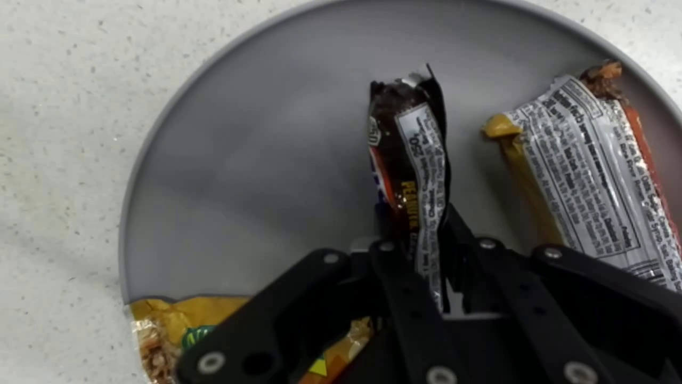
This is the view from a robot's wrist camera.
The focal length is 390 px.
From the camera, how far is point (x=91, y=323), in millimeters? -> ~219 millimeters
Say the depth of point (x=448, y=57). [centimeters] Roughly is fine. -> ~16 centimeters
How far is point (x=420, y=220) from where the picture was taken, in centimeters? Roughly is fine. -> ~14 centimeters
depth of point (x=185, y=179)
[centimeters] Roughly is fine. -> ~18 centimeters
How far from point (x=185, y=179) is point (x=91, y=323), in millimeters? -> ~113 millimeters
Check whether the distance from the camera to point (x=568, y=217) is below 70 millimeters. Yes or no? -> No
